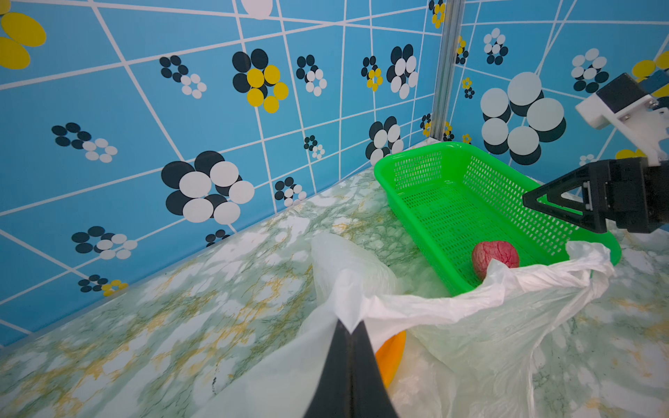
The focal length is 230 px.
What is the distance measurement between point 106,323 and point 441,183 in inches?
28.68

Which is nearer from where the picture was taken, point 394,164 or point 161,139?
point 161,139

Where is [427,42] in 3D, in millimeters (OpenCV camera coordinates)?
(221, -403, 668)

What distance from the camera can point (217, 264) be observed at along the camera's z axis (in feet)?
1.563

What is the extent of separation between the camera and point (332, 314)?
0.352 ft

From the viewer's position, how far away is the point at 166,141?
0.419 metres

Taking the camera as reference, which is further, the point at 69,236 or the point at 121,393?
the point at 69,236

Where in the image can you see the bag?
[542, 279]

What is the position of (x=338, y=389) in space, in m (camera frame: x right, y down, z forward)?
(-0.003, 0.048, 0.061)

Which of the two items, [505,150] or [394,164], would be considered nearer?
[394,164]

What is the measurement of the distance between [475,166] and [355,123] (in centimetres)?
31.8

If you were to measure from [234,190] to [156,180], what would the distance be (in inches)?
5.39

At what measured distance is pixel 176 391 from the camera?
321 mm

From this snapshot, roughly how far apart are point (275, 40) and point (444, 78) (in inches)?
21.01

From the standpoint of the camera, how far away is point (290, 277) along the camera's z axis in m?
0.441

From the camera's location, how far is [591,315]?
35.2 centimetres

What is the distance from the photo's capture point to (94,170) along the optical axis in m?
0.380

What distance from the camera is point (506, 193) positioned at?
0.487 metres
